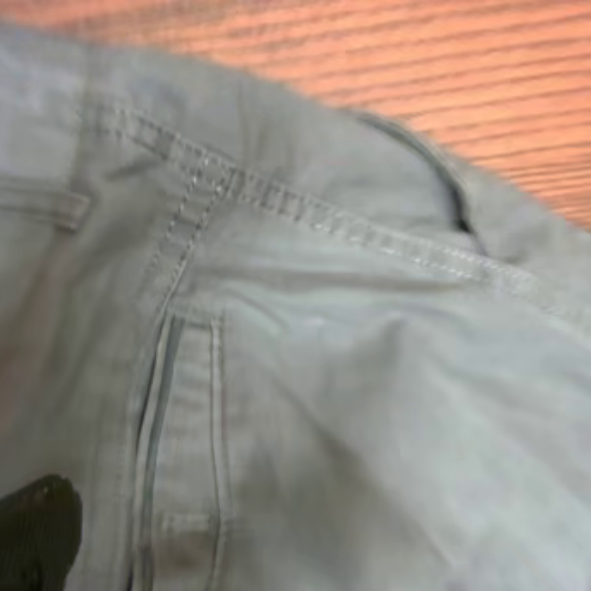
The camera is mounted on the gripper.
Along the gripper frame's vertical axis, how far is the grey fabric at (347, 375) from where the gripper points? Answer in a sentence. For the arm to point straight at the grey fabric at (347, 375), its up/down shift in the gripper's own frame is 43 mm down.
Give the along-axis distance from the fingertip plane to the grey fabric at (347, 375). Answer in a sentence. Depth-wise, along the approach, the grey fabric at (347, 375) lies in front of the fingers by 109 mm.
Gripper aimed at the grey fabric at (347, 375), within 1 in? No.
